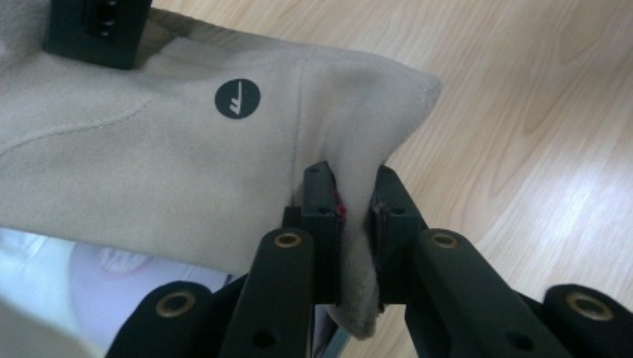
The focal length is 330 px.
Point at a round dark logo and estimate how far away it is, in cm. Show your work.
Location: (238, 96)
Edge pixels: (215, 99), (259, 99)
Size in the image = 259 − 215 = 44 px
Actual size ≈ 1.5 cm
Depth = focal length × actual size ÷ size in the image = 330 × 1.5 ÷ 44 = 11.2 cm
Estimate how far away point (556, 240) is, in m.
0.190
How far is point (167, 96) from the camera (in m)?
0.111
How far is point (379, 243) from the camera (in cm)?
7.7
